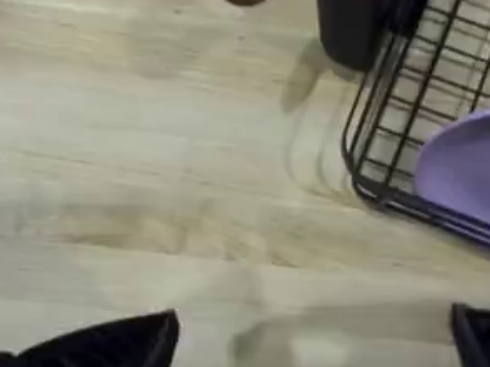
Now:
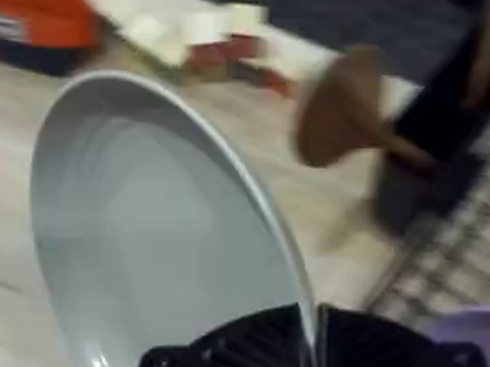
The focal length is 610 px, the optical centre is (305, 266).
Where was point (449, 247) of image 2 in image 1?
[425, 67]
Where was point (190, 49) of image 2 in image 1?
out of view
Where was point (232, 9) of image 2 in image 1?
out of view
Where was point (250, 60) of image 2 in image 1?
out of view
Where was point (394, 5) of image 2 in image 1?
out of view
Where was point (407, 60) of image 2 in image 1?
out of view
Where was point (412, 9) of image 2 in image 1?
out of view
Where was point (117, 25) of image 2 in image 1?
out of view
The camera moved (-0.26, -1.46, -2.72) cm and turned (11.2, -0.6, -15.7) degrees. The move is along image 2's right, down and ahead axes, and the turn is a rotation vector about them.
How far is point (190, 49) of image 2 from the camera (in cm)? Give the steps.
In image 1: out of view, so can't triangulate
Estimated depth ≈ 49.8 cm
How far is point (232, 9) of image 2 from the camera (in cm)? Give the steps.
In image 1: out of view, so can't triangulate
Estimated depth ≈ 50.8 cm
